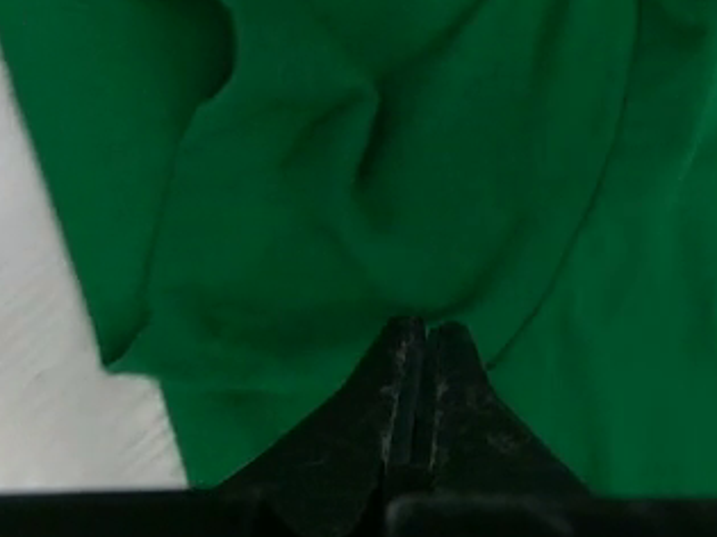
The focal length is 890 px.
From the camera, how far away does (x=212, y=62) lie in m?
0.188

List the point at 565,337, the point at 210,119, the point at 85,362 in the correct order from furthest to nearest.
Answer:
the point at 565,337 > the point at 85,362 > the point at 210,119

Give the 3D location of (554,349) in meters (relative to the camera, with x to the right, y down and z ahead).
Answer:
(0.054, 0.022, 0.239)

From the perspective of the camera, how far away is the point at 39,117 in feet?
0.594

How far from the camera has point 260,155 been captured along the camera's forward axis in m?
0.191

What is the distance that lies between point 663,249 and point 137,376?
5.49 inches

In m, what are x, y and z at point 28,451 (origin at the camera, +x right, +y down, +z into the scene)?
(-0.072, 0.040, 0.208)

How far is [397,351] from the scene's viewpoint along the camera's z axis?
0.392 feet

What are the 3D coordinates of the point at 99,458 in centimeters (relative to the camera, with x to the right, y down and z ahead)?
(-5.8, 4.3, 21.4)

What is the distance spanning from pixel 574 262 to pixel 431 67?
0.219 ft

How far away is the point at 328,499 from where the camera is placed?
0.242ft

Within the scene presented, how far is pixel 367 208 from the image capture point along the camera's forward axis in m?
0.205

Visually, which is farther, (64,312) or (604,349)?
(604,349)

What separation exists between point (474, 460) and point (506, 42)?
14.2 cm

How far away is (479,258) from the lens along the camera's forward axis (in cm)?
21.6

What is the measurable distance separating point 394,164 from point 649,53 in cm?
7.3

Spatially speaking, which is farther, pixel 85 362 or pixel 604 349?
pixel 604 349

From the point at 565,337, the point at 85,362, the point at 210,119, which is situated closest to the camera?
the point at 210,119

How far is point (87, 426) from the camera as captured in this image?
0.692ft

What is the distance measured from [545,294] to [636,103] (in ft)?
0.180

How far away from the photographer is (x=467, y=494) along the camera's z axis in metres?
0.076

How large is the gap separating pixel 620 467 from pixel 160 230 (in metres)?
0.150
